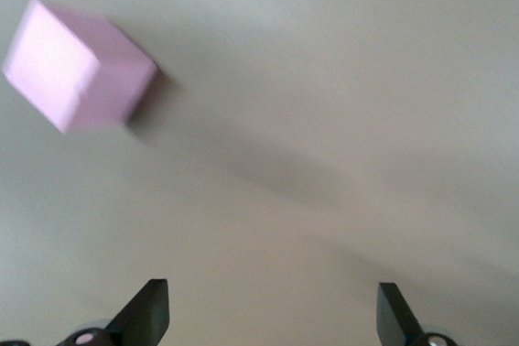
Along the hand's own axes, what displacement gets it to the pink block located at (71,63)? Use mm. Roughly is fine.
left: 138 mm, up: 124 mm, forward: 79 mm
